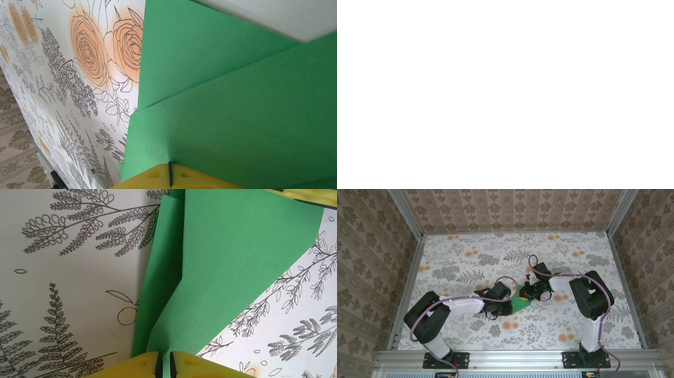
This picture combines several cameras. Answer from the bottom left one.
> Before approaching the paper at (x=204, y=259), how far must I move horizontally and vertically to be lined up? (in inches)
right by 0.7 / up by 1.5
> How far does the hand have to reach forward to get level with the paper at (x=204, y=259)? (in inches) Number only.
0.8
